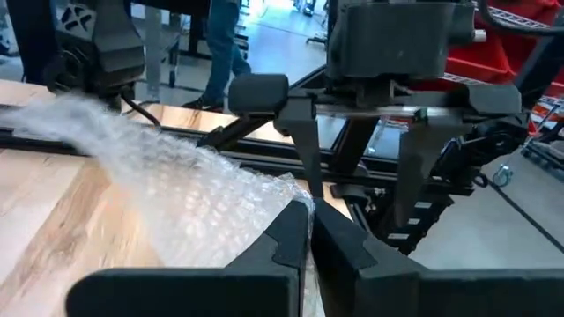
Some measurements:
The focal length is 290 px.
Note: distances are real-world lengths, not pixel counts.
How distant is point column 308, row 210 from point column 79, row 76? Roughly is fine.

35 cm

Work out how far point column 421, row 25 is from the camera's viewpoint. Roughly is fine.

15 cm

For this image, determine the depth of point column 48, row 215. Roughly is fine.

31 cm

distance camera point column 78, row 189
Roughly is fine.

35 cm

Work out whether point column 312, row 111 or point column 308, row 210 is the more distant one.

point column 312, row 111

